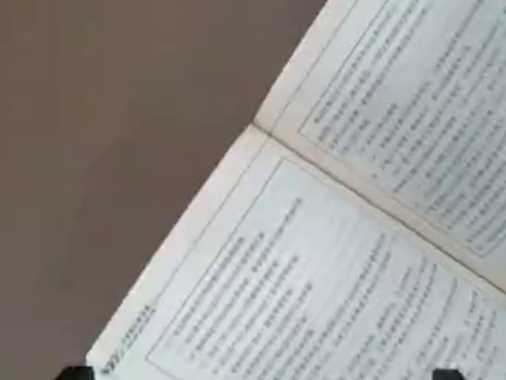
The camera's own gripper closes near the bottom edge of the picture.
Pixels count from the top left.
Query: Give me the fingertip distance to the book @ column 481, row 181. (in inches)
Result: Roughly 6.9 inches
